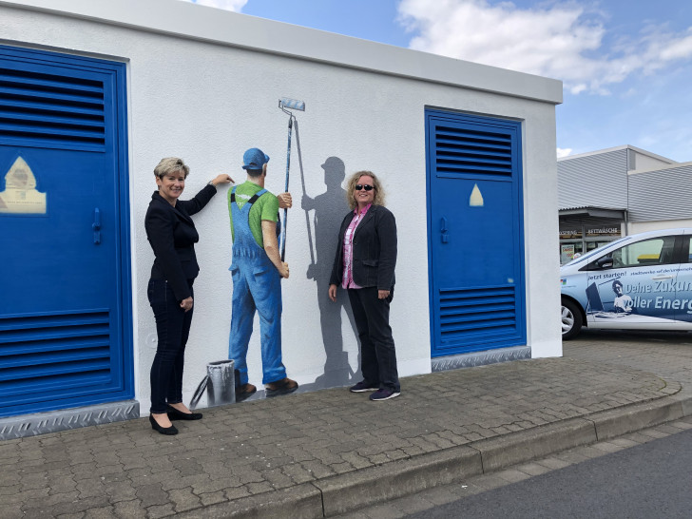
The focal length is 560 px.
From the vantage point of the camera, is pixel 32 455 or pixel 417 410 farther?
pixel 417 410

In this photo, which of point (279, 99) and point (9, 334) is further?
point (279, 99)

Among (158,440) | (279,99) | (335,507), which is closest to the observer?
(335,507)

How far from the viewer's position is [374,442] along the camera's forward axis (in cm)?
390

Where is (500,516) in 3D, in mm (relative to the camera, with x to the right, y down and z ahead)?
(860, 1432, 3139)

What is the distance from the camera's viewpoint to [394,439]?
3951 mm

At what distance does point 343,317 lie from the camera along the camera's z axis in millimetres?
5617

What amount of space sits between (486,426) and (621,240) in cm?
590

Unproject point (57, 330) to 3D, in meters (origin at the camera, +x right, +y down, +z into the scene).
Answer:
(-2.23, 0.55, 4.36)

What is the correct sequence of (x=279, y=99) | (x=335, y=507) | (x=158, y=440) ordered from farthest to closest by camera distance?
(x=279, y=99), (x=158, y=440), (x=335, y=507)

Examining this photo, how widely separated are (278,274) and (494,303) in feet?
9.28

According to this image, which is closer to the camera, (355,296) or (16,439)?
(16,439)

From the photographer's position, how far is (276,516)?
301 cm

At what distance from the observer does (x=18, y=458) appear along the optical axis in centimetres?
367

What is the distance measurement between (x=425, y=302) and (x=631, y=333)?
5.87 meters

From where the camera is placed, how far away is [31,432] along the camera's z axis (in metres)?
4.16

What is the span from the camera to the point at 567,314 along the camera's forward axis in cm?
909

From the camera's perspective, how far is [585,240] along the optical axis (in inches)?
965

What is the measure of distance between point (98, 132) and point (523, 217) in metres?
4.82

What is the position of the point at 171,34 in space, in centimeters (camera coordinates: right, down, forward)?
(-146, -188, 471)

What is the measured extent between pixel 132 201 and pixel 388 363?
102 inches

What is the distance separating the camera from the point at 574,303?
9031 millimetres

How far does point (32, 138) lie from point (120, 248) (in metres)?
1.04
